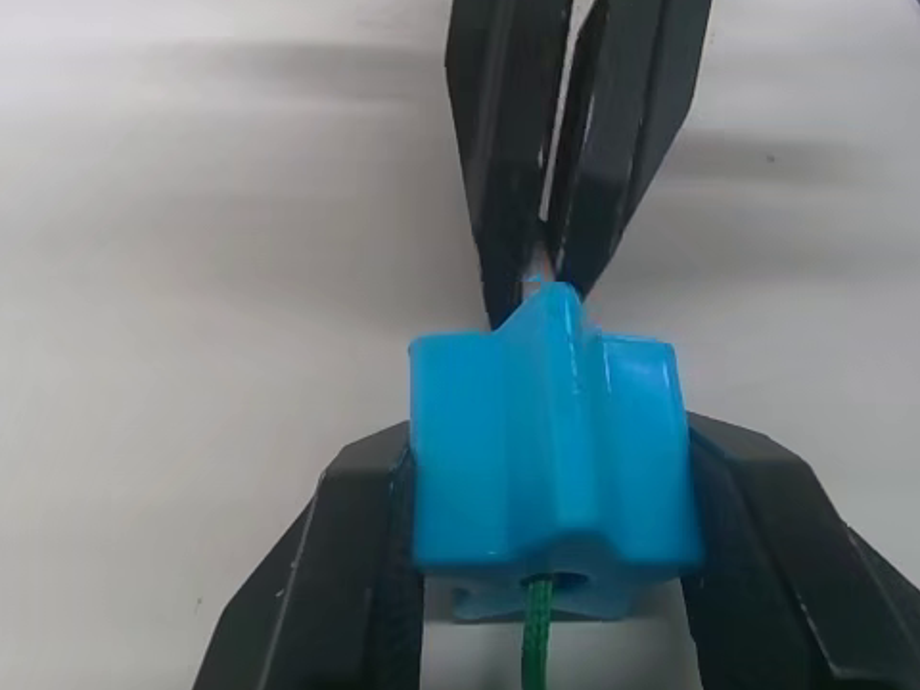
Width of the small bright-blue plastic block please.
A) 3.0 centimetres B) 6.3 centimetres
A
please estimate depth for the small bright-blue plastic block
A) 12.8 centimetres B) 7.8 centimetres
B
